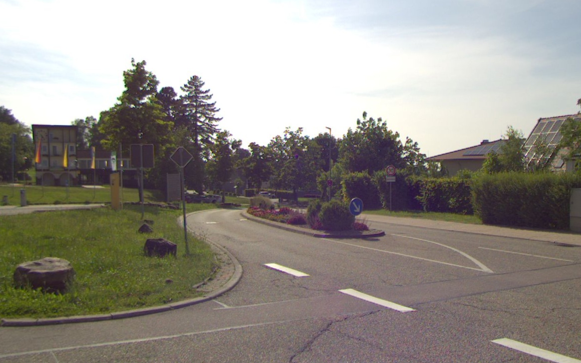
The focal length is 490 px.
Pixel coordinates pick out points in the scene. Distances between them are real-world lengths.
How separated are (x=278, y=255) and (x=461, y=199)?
2141 centimetres

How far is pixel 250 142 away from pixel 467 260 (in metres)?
67.8

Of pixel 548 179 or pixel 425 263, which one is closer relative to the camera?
pixel 425 263

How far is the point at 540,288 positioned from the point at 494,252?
14.7 ft

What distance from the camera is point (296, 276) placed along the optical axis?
28.6ft

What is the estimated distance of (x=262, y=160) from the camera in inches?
2968

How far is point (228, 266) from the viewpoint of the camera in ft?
31.5

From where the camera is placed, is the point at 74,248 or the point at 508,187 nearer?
the point at 74,248

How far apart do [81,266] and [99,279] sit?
1.05m

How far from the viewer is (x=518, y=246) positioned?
13.1 meters

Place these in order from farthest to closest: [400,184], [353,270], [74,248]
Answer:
1. [400,184]
2. [74,248]
3. [353,270]

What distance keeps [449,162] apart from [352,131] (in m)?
31.5

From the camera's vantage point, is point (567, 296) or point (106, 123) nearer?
point (567, 296)

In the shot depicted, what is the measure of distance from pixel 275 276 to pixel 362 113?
3884cm

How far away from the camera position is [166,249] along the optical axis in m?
10.1

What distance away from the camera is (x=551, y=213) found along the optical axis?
17777 millimetres

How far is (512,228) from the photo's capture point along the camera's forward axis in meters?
17.8

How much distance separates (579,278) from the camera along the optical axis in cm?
837

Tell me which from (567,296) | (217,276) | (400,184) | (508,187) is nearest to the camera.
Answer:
(567,296)

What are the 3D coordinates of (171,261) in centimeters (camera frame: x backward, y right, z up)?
(-923, -221, -143)

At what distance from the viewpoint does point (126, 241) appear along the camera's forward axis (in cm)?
1167

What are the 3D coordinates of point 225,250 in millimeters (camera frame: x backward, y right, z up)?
(-11693, -1528, -1587)

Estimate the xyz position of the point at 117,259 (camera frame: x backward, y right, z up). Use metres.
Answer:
(-8.69, -3.02, -1.32)
